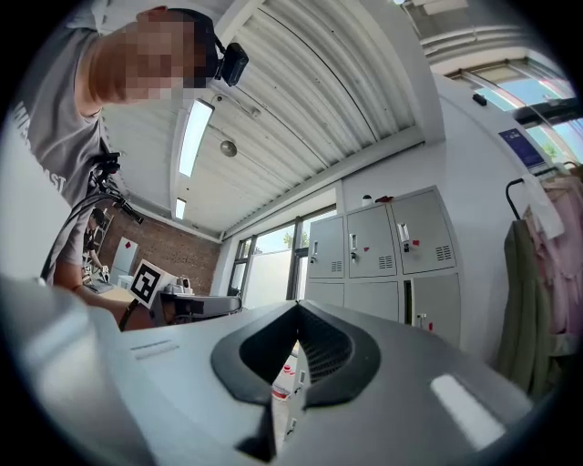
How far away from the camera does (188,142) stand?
1191 millimetres

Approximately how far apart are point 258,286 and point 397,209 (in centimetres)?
310.4

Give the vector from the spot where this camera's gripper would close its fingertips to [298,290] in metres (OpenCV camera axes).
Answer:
(0.071, 0.907, 1.978)

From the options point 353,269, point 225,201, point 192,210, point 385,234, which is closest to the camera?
point 385,234

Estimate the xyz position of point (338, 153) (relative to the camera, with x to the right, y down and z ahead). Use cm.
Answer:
(56.1, -98.5, 157.9)

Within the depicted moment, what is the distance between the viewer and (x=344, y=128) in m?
1.265

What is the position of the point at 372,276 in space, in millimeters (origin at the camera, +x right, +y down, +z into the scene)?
(409, 241, 650)

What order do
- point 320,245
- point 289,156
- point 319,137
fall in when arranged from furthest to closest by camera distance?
point 289,156 > point 319,137 > point 320,245

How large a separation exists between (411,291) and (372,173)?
51.91 inches

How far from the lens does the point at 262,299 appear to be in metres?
2.714

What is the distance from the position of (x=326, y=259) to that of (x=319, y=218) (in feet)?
4.654

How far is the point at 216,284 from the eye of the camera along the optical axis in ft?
15.271

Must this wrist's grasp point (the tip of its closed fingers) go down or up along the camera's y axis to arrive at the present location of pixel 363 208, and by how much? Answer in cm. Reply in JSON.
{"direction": "up", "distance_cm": 19.3}

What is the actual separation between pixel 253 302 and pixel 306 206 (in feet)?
8.137

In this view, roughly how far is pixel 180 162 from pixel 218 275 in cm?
451.6

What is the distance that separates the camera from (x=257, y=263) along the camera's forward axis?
341.8 centimetres

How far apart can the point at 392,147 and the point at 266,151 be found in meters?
1.530

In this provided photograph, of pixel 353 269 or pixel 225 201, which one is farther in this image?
pixel 225 201

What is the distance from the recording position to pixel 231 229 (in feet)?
15.662

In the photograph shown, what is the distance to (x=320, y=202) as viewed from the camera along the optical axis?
2092 millimetres

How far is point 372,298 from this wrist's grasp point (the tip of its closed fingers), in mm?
703

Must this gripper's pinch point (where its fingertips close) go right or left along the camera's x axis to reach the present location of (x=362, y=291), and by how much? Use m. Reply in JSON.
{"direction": "right", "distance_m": 0.367}

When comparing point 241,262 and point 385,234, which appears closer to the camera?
point 385,234

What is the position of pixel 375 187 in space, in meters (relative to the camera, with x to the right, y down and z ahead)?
(0.850, -0.446, 1.285)

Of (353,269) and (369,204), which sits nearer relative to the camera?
(353,269)

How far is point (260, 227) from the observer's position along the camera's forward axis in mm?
3451

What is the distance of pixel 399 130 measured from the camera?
1.094 m
